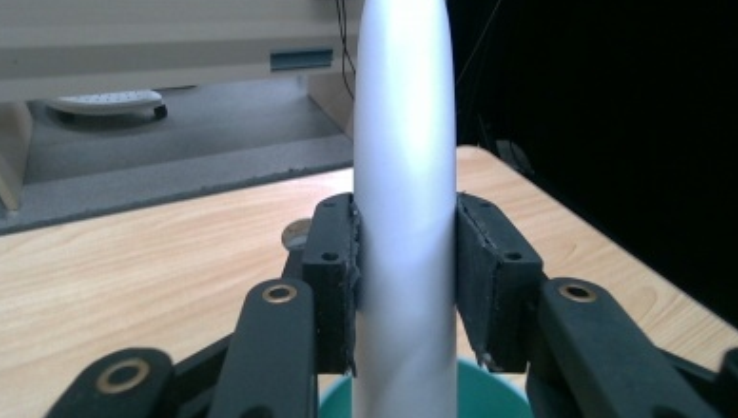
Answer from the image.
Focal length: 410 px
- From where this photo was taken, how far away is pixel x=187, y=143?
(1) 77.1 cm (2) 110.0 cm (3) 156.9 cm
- 3
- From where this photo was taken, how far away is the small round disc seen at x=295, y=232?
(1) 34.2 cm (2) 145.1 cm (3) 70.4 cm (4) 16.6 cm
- 1
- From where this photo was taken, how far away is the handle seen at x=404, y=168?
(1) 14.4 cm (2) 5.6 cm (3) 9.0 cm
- 3
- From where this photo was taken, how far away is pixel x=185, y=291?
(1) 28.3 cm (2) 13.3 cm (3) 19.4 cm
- 1
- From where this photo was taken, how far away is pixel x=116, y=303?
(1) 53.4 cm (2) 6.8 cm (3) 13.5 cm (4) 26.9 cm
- 4
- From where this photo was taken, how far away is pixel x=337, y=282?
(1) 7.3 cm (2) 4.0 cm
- 1
